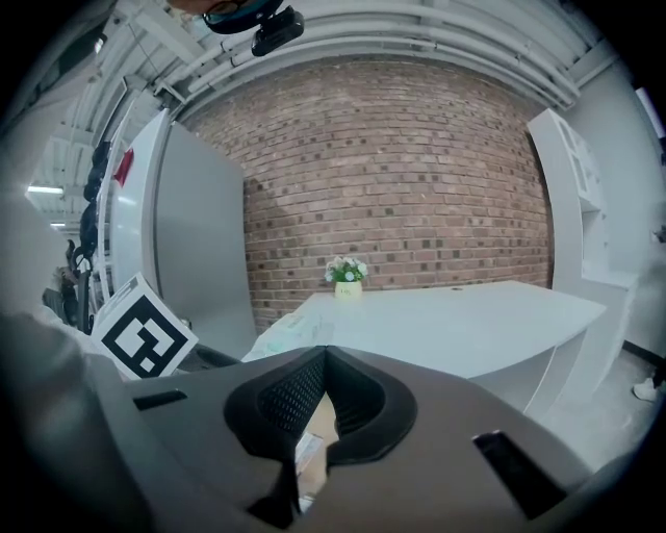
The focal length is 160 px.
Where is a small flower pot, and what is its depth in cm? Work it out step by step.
Location: (346, 289)
Opposite edges: (335, 290), (361, 290)
Span in the image = 361 − 335 = 26 px
Real span ≈ 11.4 cm
Distance = focal length × real span / span in the image = 160 × 11.4 / 26 = 70.2 cm
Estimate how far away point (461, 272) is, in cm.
71.3
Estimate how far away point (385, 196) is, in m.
0.734
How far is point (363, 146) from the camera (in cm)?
71.5
